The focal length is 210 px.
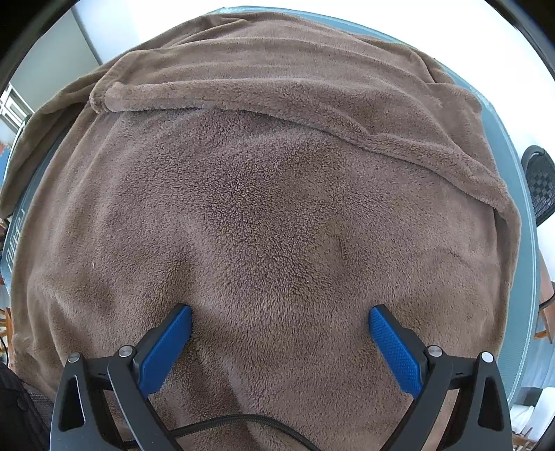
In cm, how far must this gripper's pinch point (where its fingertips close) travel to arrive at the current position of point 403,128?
16.5

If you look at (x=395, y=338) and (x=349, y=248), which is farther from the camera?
(x=349, y=248)

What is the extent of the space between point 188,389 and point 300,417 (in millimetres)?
64

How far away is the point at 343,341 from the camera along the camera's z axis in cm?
10.4

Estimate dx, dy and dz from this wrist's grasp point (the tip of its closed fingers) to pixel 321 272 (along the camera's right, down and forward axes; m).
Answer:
(0.023, -0.018, -0.018)

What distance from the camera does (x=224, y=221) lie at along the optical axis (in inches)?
4.39

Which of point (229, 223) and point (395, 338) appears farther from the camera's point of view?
point (229, 223)

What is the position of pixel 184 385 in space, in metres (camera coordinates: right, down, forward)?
(-0.051, 0.082, 0.089)

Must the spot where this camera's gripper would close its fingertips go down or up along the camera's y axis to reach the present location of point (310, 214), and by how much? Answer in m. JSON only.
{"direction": "up", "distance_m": 0.049}

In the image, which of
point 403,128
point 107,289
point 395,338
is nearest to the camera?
point 395,338

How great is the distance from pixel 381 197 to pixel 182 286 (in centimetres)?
13.0

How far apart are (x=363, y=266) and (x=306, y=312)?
42 millimetres

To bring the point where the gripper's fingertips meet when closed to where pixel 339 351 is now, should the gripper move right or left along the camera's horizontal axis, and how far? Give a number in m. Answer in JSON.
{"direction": "right", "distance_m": 0.034}

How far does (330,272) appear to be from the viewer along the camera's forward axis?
113 millimetres

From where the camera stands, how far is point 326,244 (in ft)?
0.380

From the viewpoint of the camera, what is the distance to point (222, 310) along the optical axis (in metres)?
0.105

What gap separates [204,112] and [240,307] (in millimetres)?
128

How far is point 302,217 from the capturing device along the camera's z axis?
0.116 metres

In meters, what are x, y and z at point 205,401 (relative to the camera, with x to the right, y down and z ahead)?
(-0.039, 0.090, 0.087)

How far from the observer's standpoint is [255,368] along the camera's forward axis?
9.9 centimetres

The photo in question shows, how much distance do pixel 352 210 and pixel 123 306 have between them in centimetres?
14.9

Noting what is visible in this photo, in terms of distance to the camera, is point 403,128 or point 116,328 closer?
point 116,328

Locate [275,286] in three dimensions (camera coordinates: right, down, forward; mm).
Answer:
(-1, 24, 107)

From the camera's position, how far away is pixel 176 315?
8.7cm

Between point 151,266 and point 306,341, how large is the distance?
0.096m

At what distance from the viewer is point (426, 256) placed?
115mm

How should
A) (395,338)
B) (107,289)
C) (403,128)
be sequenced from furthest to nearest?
(403,128)
(107,289)
(395,338)
